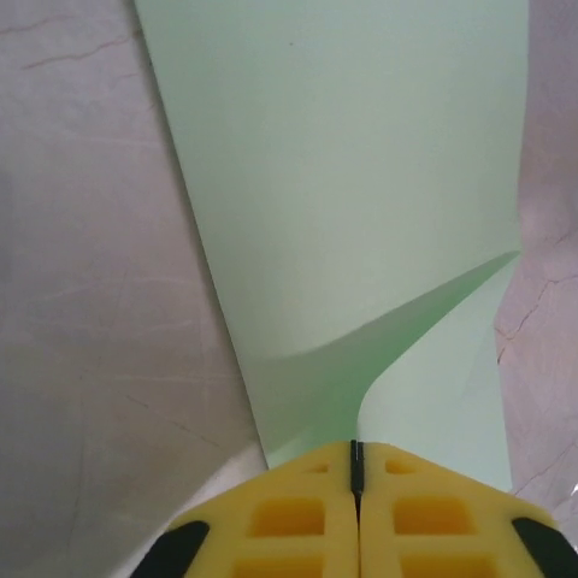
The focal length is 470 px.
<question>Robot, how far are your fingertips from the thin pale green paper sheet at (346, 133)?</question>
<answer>0.075 metres</answer>
